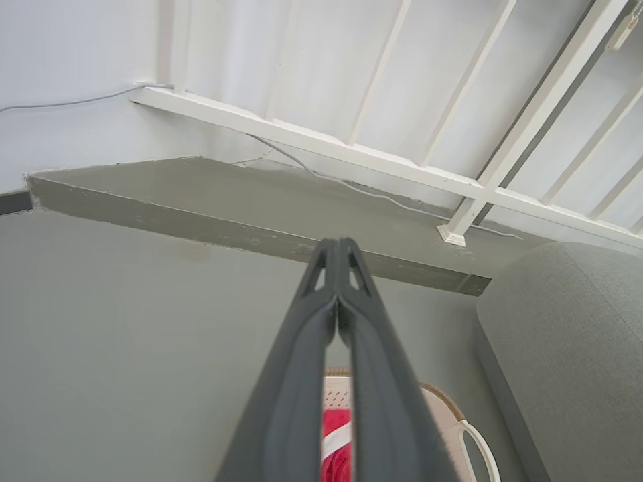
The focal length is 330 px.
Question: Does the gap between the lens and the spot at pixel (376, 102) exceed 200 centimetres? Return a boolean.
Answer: false

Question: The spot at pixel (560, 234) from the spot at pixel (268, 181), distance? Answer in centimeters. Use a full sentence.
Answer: The distance separating the spot at pixel (560, 234) and the spot at pixel (268, 181) is roughly 105.6 centimetres.

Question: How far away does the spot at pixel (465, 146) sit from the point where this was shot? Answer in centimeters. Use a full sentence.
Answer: The distance from the camera to the spot at pixel (465, 146) is 103.5 centimetres.

